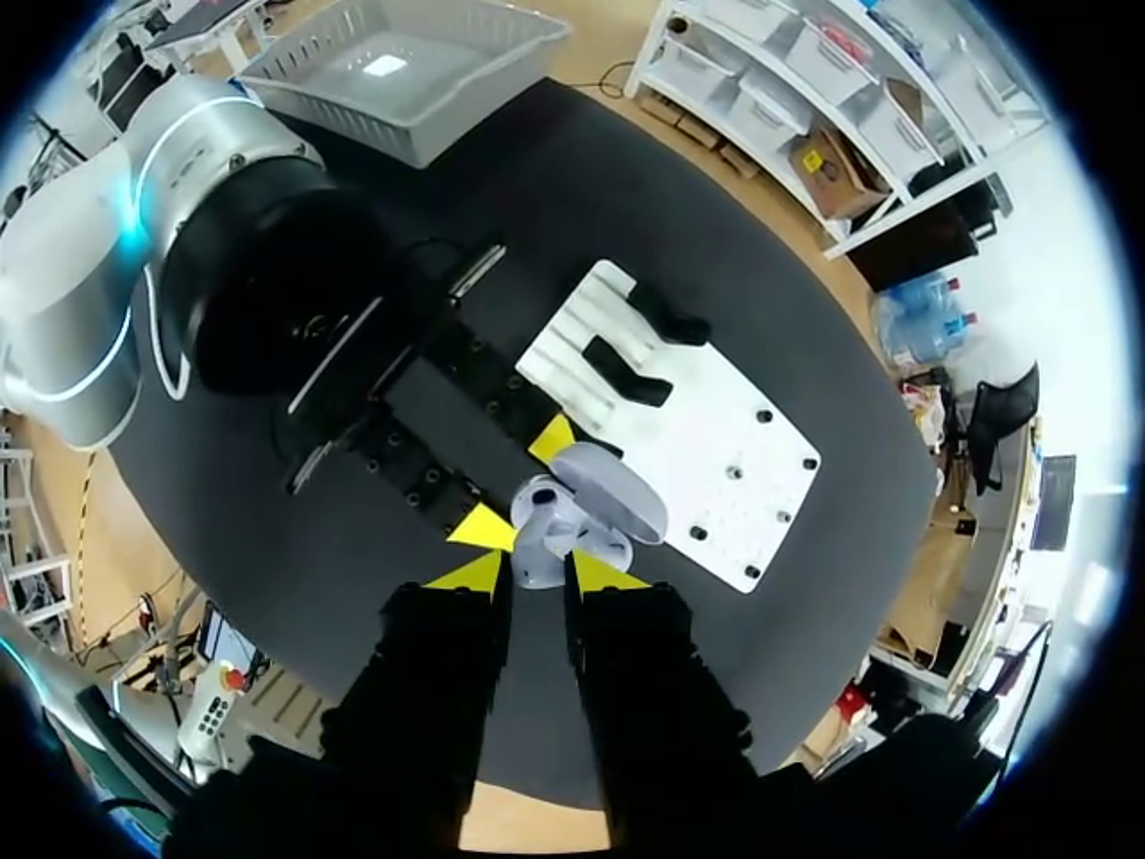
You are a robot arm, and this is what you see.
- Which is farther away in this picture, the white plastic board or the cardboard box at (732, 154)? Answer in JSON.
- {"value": "cardboard box"}
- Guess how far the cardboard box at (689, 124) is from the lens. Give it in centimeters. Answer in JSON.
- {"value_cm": 116.3}
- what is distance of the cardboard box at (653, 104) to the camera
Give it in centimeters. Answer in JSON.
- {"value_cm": 116.1}
